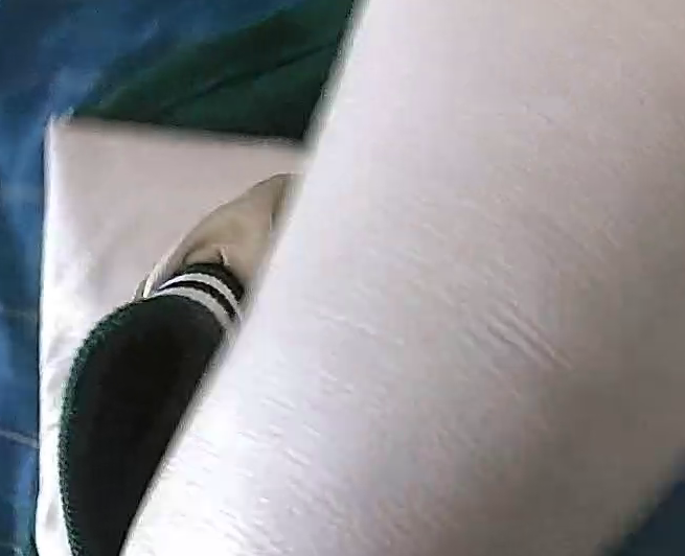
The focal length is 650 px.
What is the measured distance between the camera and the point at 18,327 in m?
0.310

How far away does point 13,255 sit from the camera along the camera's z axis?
1.028ft

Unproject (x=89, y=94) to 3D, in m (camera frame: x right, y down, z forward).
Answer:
(-0.125, -0.099, 0.309)

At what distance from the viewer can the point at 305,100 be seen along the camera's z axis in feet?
0.936

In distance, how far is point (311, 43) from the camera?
289 millimetres

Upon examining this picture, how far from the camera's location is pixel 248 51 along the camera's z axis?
0.295 metres

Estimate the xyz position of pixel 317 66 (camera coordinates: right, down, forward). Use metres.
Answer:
(-0.008, -0.097, 0.287)

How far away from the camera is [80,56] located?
31.2 centimetres

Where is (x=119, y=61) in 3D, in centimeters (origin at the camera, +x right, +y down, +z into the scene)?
(-10.7, -11.5, 30.7)

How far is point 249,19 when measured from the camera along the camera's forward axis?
29.7cm

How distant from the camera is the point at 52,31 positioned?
1.038ft

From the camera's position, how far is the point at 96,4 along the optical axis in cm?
31.2
